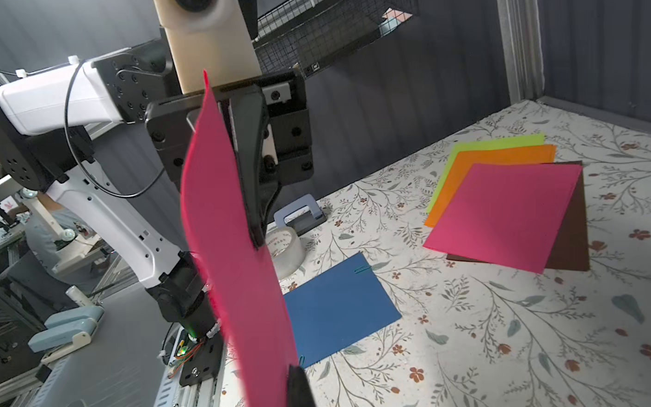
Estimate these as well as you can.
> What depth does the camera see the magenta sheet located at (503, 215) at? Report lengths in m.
0.490 metres
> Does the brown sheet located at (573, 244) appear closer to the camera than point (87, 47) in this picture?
Yes
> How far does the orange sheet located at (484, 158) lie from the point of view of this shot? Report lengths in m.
0.617 metres
